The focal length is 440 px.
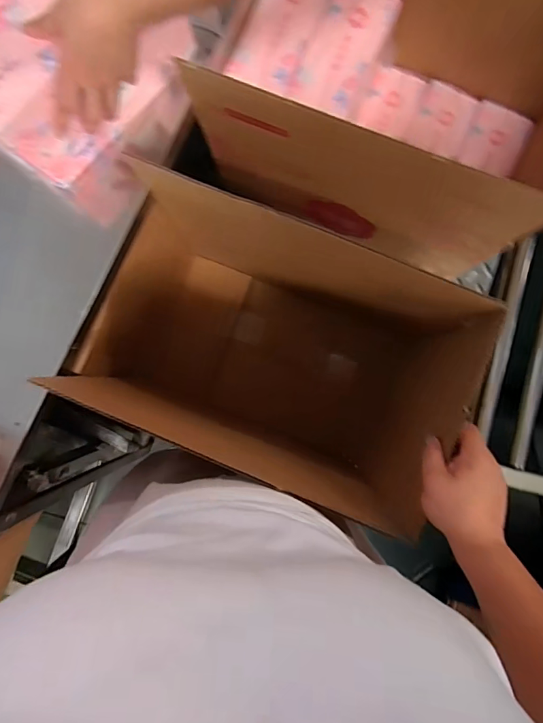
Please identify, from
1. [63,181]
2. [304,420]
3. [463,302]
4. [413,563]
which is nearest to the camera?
[413,563]

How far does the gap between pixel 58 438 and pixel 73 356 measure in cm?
76.5

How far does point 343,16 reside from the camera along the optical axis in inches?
23.51

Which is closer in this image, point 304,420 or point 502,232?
point 502,232

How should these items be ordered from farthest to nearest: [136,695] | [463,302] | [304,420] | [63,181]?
[304,420] > [63,181] > [463,302] > [136,695]

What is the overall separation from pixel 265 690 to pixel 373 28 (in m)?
0.731

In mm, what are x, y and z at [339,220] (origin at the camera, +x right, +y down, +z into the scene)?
(112, -231, 721)

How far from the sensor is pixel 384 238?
0.713 m

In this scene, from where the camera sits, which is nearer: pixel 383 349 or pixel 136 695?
pixel 136 695

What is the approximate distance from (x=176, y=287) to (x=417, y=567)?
0.615m

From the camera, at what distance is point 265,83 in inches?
23.11

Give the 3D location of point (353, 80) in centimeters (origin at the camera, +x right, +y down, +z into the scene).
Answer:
(11.1, -38.0, 59.8)

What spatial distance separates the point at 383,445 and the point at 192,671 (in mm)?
566

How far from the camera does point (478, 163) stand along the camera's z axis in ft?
2.354

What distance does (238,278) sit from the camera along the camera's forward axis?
83.8 cm

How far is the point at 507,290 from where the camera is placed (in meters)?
0.867

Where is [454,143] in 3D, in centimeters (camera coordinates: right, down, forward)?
(29.5, -35.2, 71.3)

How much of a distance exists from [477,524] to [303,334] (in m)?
0.467

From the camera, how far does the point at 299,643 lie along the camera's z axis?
20.2cm

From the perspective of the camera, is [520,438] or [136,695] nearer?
[136,695]

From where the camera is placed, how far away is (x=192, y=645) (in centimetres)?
19.4

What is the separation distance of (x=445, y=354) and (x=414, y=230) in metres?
0.193

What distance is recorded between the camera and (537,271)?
33.52 inches
